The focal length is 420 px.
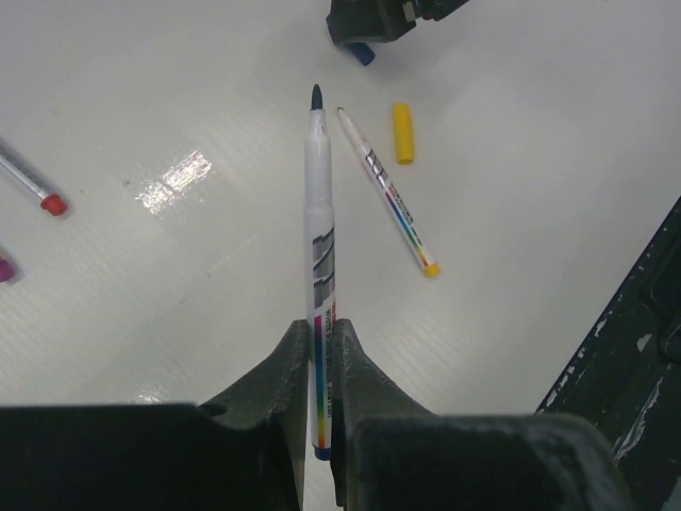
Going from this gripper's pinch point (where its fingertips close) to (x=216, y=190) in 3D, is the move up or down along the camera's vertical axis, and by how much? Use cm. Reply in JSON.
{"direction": "up", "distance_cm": 6.7}

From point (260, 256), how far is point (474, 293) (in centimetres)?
14.7

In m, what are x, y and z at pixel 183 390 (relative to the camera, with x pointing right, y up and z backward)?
(-0.089, -0.071, -0.225)

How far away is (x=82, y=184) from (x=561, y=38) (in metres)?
0.389

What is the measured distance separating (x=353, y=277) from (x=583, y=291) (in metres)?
0.183

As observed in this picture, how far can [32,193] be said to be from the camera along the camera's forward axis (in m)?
0.223

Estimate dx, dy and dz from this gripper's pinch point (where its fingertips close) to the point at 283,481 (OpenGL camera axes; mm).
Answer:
(-1, -7, 90)

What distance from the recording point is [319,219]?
13.6 centimetres

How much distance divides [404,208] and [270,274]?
0.321 feet

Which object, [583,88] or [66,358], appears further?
[583,88]

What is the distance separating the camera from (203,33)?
0.267m

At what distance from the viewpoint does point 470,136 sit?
12.21 inches

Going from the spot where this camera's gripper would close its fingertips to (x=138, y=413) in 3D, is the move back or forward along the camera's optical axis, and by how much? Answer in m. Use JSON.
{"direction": "back", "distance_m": 0.114}

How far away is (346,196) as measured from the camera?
0.895 feet

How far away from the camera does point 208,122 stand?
0.257 metres

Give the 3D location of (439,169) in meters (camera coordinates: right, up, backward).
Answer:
(0.068, 0.064, -0.297)

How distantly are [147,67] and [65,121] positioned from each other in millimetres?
58

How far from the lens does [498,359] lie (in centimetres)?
28.1

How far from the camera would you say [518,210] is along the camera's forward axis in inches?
12.18

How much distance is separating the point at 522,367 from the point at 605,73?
0.275 meters

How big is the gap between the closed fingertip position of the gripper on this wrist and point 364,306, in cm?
11.6

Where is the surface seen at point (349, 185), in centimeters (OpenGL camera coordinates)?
(0.2, 4.9, -27.5)

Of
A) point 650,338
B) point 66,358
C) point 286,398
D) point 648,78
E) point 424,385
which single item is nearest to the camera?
point 286,398

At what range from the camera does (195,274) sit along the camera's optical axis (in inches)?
9.36

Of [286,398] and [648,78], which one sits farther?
[648,78]

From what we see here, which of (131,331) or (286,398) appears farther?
(131,331)

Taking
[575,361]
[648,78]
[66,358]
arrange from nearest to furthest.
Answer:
[66,358], [575,361], [648,78]
